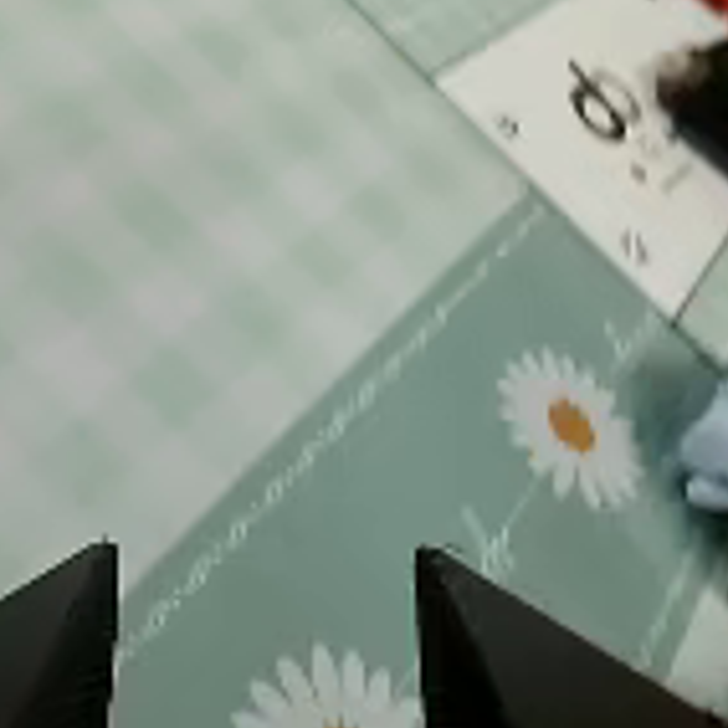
The camera is separated from the point at 525,592 by 26.9 inches.
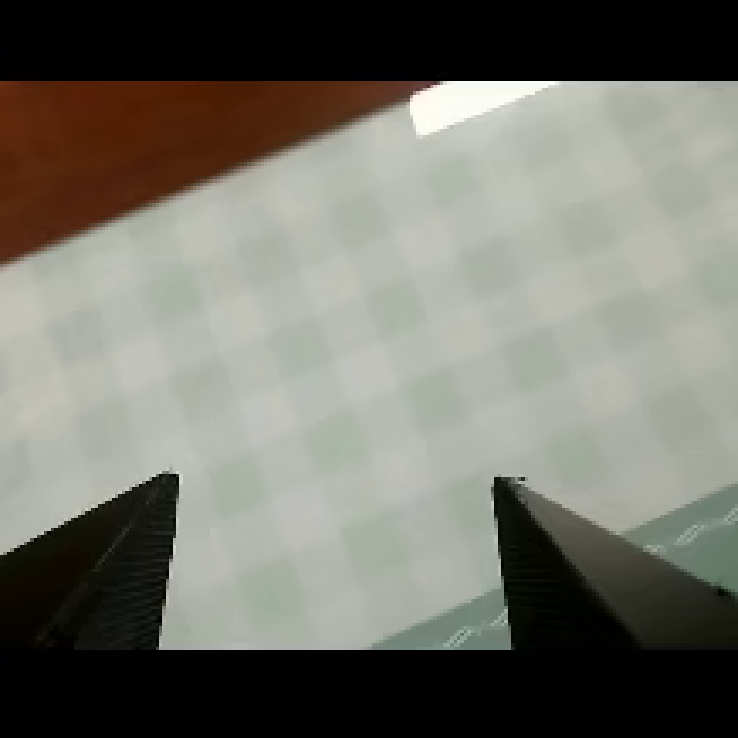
The camera is separated from the point at 242,262 by 25.0 inches.
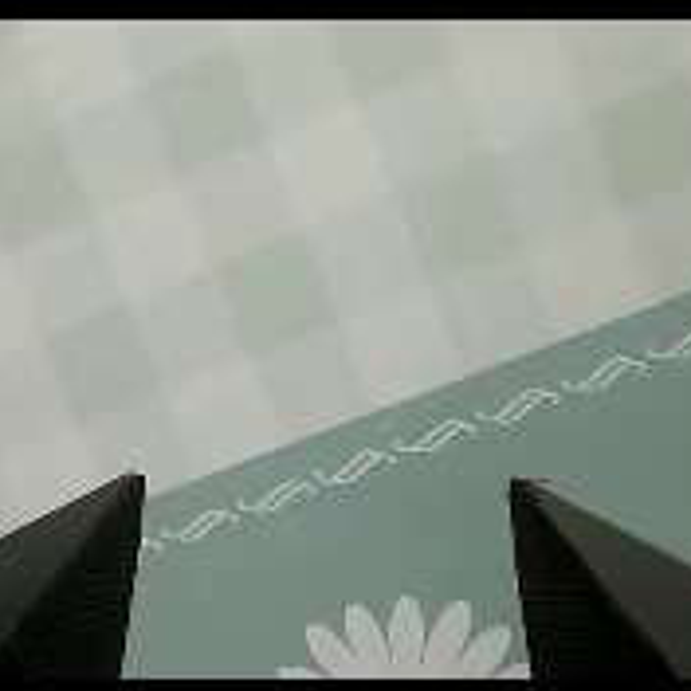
The camera is separated from the point at 469,139 by 14.6 inches.
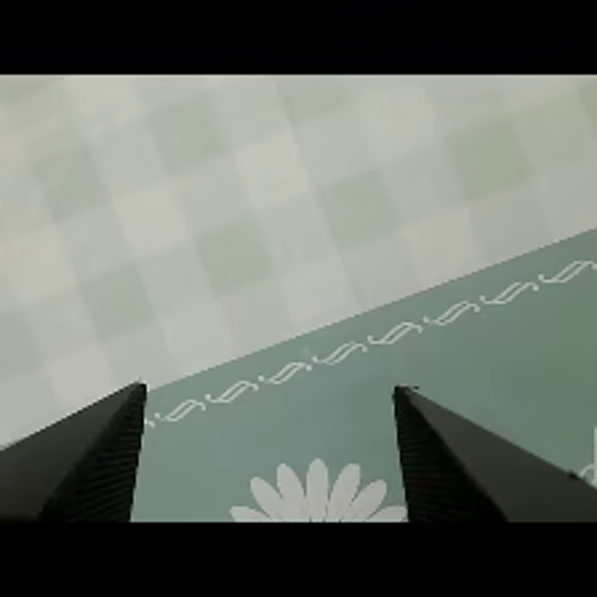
The camera is separated from the point at 299,379 by 15.4 inches.
